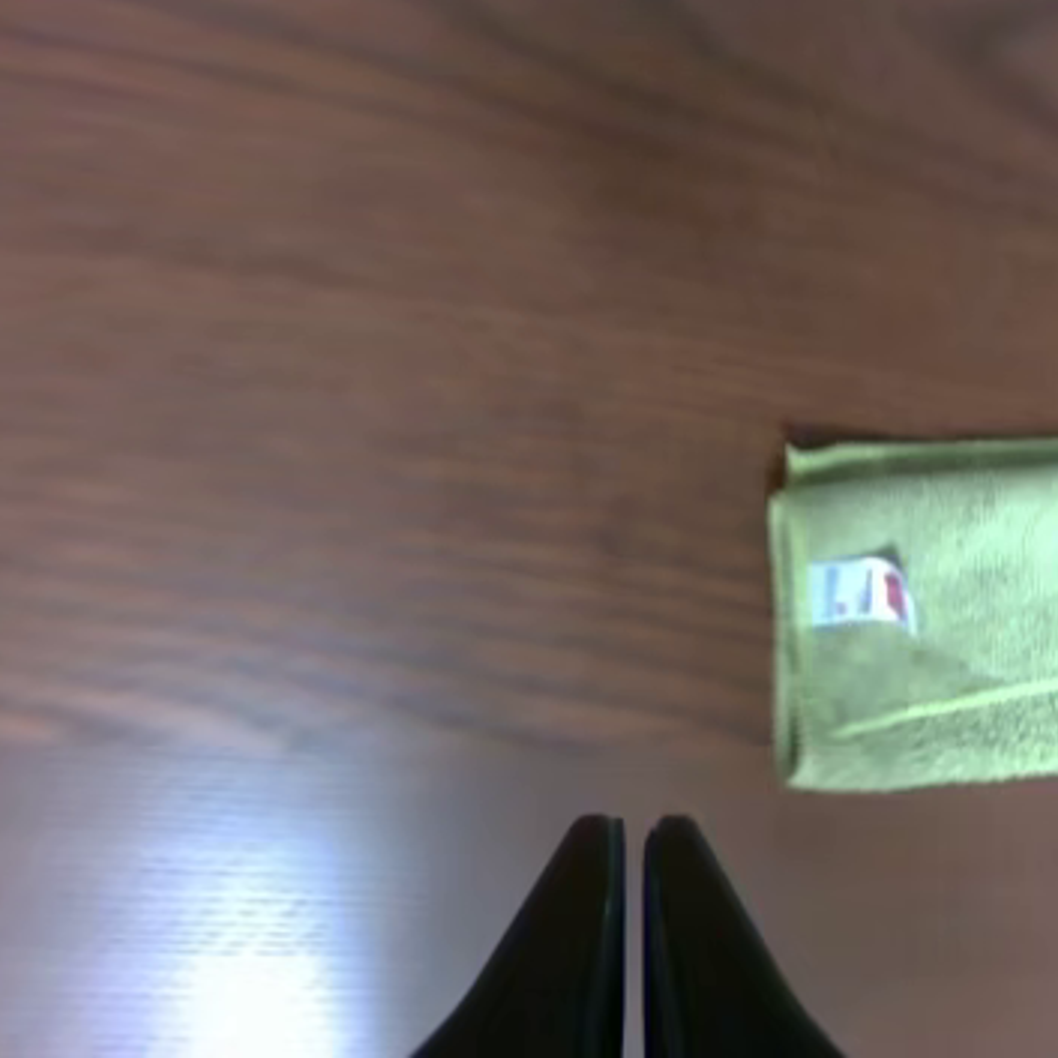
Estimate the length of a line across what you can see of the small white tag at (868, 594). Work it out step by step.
True size ≈ 3.5 cm
Endpoints: (810, 594), (909, 594)
Size in the image = 909 − 810 = 99 px
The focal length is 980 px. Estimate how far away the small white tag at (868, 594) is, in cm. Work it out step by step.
Distance = focal length × true size ÷ size in the image = 980 × 3.5 ÷ 99 = 34.6 cm
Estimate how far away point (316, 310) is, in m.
0.295
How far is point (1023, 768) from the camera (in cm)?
34.5
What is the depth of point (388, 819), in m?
0.307
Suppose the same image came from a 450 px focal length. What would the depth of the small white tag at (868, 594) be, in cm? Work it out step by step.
Distance = focal length × true size ÷ size in the image = 450 × 3.5 ÷ 99 = 15.9 cm
